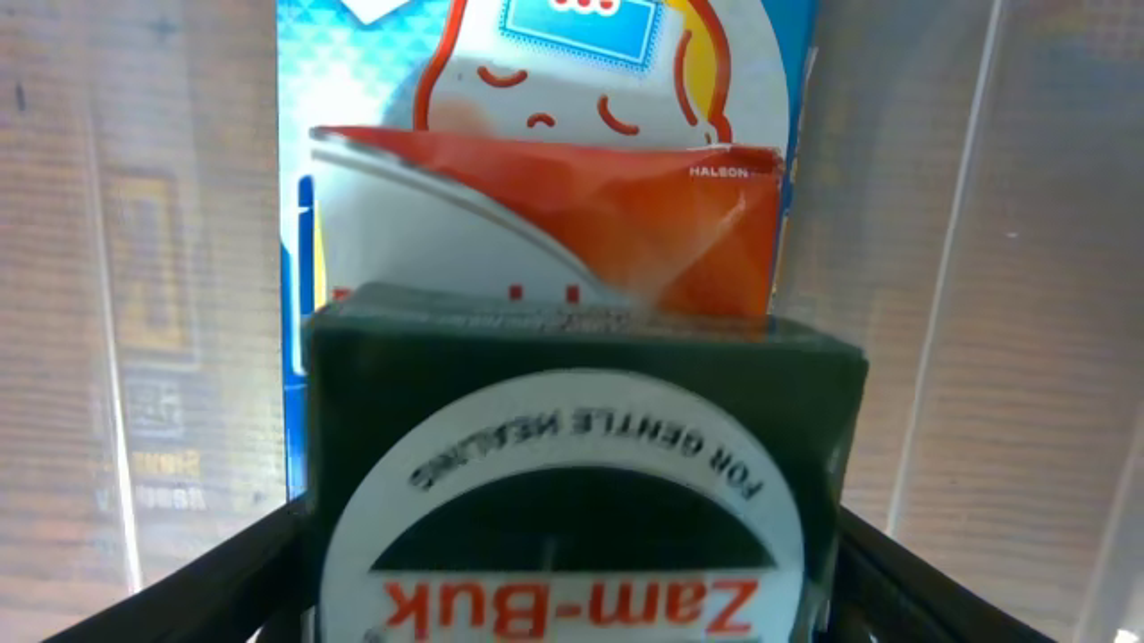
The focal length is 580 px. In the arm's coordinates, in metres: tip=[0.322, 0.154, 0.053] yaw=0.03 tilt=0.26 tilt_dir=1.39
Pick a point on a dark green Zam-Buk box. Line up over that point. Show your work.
Dark green Zam-Buk box: at (578, 458)
Where the gripper would land: (565, 531)
Gap right in the image ≈ 0.000 m
Gap up in the image ≈ 0.024 m
Image right, in the arm's axes = (cos(yaw), sin(yaw)) = (cos(0.03), sin(0.03)) = (1.000, 0.030)
Image up, in the arm's axes = (-sin(yaw), cos(yaw)) = (-0.030, 1.000)
Move = gap right · image right + gap up · image up = 0.000 · (1.000, 0.030) + 0.024 · (-0.030, 1.000) = (-0.001, 0.024) m
New position = tip + move = (0.322, 0.154) + (-0.001, 0.024) = (0.321, 0.178) m
Length of the move = √((-0.001)² + 0.024²) = 0.024 m
Lined up already (within 0.02 m)? 0.024 ≥ 0.02, so no
